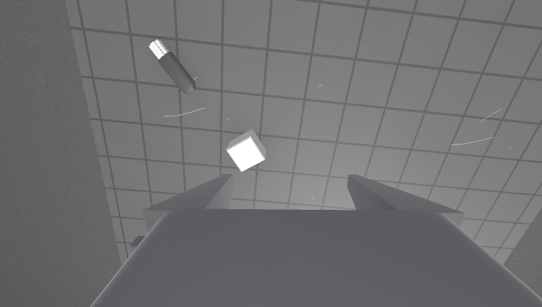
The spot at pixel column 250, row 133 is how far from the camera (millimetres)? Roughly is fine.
239 millimeters
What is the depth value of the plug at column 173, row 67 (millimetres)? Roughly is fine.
222 millimeters
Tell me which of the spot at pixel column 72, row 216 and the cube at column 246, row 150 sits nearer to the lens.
The cube at column 246, row 150
